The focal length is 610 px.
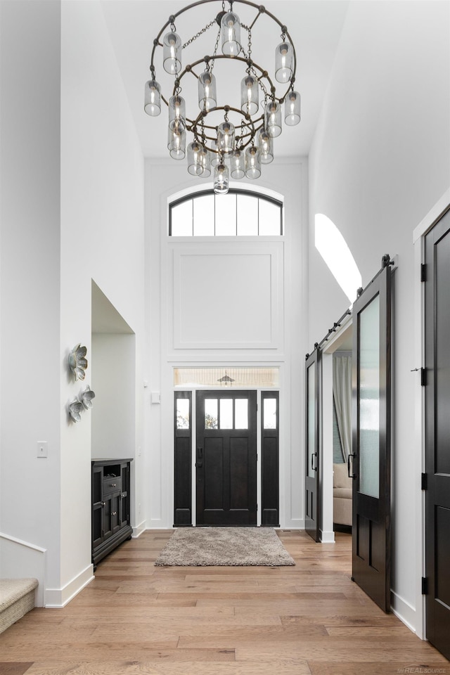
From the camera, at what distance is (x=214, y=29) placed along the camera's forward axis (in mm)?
6719

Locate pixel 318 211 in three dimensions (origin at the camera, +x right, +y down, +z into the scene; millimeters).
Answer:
(1288, -1745, 8492)

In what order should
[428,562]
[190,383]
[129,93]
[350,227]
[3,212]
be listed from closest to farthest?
[428,562]
[3,212]
[350,227]
[129,93]
[190,383]

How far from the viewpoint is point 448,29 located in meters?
3.47

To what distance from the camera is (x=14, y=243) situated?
16.0 ft

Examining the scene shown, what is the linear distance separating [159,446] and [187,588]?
3.98 metres

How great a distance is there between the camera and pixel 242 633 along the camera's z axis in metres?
4.05

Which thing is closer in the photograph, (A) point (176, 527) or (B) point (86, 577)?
(B) point (86, 577)

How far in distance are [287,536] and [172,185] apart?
5.49 m

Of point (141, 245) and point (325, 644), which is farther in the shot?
point (141, 245)

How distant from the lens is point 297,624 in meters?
4.26

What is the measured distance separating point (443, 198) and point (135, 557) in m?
5.02

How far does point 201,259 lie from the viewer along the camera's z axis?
9.52 meters

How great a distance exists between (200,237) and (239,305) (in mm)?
1227

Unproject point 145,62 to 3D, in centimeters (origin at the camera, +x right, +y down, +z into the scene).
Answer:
(-94, -323, 721)

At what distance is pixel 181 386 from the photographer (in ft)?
30.8

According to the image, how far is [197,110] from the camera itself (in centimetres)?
836

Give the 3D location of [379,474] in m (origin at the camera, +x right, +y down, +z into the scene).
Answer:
(1.16, 1.04, 4.63)

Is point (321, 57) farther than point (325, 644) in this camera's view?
Yes

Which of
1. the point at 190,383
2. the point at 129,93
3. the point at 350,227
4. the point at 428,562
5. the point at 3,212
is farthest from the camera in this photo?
the point at 190,383

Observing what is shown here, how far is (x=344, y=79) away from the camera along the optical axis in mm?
6605

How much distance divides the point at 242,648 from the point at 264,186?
286 inches

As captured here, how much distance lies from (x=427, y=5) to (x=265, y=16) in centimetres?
307
